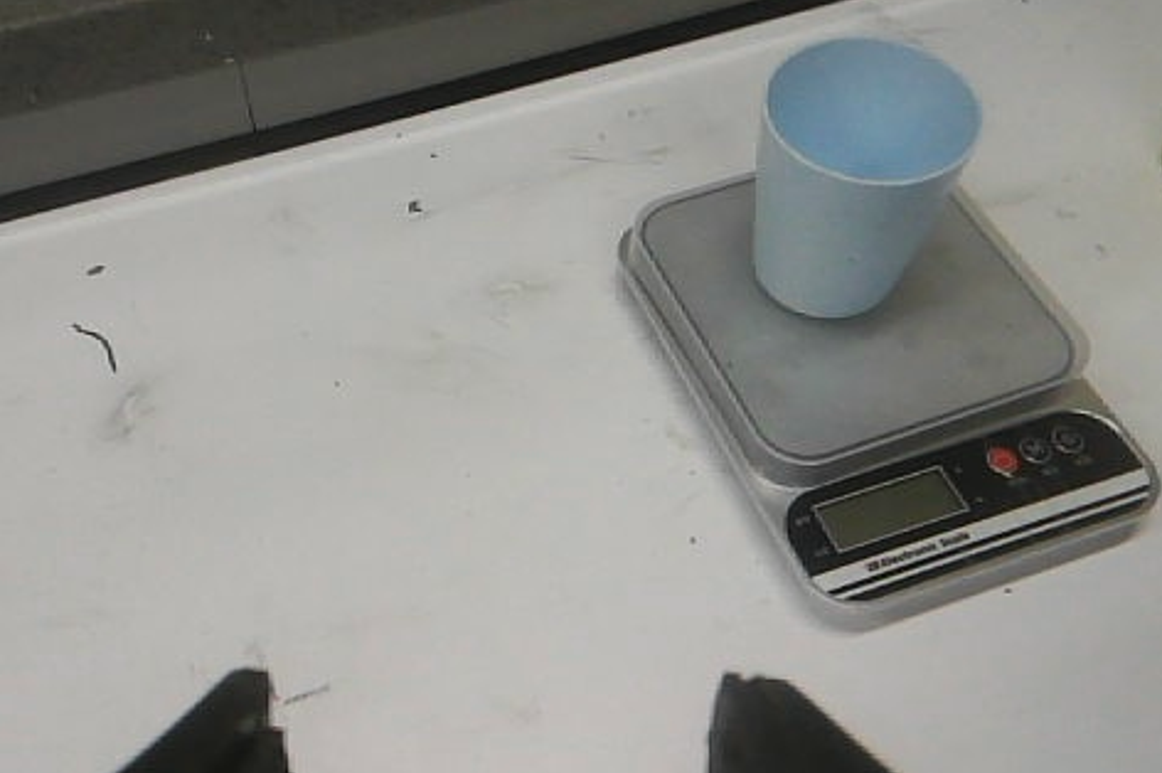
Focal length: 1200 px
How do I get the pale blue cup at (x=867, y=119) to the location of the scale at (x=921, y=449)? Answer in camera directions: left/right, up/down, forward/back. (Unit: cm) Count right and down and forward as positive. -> [2.1, 12.5, 0.2]
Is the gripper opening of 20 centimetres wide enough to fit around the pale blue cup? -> Yep.
